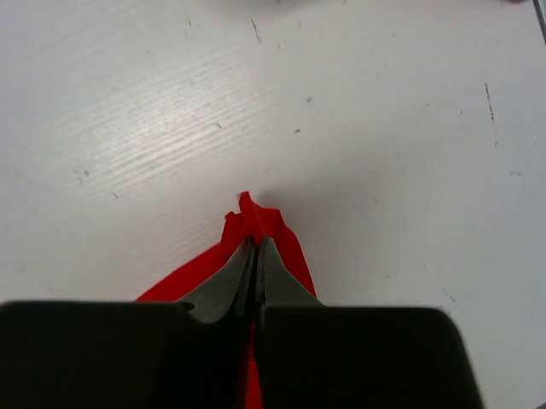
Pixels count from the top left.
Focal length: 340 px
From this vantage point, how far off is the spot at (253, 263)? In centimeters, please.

Roughly 11.3 centimeters

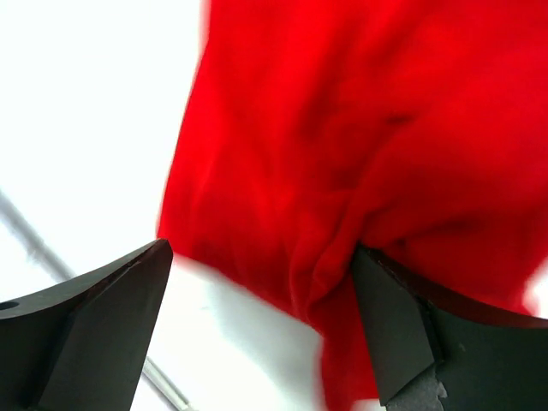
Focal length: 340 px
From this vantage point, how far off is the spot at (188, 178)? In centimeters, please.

Roughly 16.6 centimeters

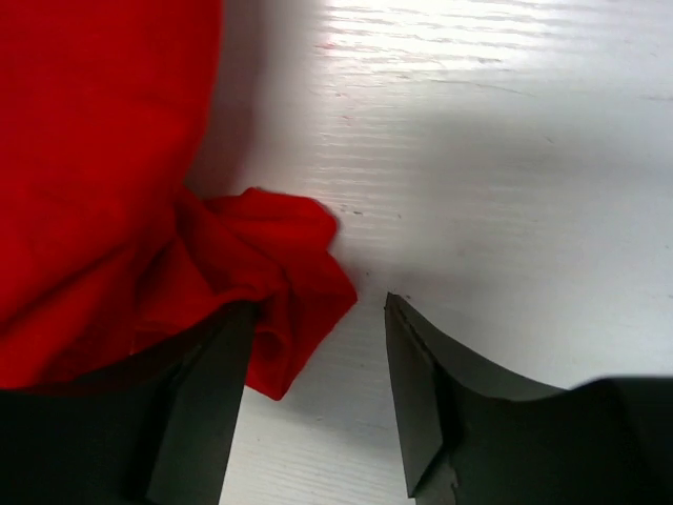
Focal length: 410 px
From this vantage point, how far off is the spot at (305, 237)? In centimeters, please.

Roughly 14.1 centimeters

